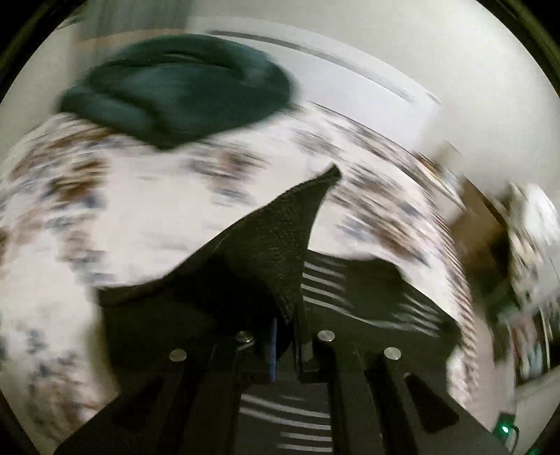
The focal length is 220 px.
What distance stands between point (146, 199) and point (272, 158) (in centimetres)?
31.6

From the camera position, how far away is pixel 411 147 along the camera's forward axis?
3.742 ft

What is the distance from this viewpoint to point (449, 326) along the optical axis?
0.326m

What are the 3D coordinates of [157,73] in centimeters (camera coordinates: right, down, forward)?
(-33.0, -42.6, 36.4)

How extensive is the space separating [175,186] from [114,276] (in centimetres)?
20.1

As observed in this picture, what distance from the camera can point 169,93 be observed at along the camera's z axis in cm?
34.3

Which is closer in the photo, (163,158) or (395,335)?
(395,335)

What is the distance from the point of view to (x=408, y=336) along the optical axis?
0.292 meters

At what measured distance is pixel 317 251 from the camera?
1.202 ft

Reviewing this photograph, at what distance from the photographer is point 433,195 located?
794 millimetres

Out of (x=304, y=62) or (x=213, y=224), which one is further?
(x=304, y=62)

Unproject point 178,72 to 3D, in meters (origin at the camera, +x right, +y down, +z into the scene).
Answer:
(-0.273, -0.423, 0.384)

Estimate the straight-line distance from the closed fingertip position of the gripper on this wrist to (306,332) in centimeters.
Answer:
5.5

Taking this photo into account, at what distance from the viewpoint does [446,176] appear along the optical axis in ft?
3.838

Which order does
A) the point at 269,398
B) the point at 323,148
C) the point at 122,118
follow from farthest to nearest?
1. the point at 323,148
2. the point at 122,118
3. the point at 269,398

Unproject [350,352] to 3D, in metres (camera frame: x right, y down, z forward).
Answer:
(0.023, 0.040, 0.062)

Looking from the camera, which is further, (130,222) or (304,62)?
(304,62)

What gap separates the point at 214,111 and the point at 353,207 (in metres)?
0.408

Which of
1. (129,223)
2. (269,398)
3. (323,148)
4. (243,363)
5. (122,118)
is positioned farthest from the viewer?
(323,148)

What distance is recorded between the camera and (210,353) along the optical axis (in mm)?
65

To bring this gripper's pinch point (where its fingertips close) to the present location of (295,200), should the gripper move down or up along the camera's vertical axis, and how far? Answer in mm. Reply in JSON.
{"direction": "up", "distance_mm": 57}

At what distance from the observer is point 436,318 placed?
32.8 centimetres

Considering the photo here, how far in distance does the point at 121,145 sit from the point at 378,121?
4.287 feet

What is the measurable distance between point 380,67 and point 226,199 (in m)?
1.255

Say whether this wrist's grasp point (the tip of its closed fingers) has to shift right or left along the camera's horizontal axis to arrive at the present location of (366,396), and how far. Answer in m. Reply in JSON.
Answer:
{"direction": "right", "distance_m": 0.023}

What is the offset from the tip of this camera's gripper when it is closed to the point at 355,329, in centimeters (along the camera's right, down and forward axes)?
(10.6, 10.3, 15.0)

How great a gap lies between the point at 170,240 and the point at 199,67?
521 mm
